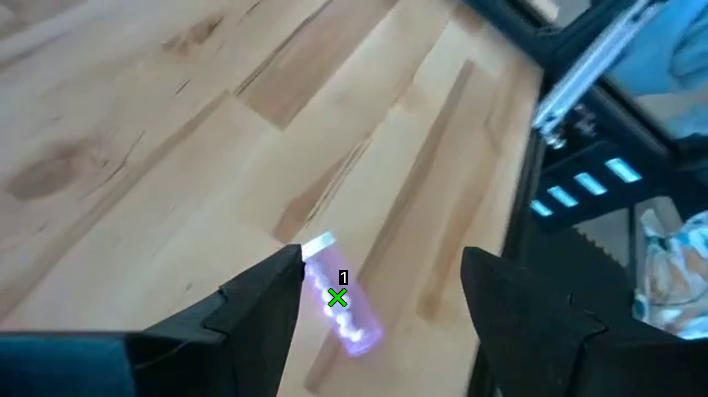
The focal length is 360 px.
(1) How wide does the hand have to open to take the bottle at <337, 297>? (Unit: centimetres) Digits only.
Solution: 2.5
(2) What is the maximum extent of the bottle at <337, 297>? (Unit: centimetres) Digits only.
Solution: 6.7
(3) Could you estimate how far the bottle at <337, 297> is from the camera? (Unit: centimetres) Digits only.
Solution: 19.0
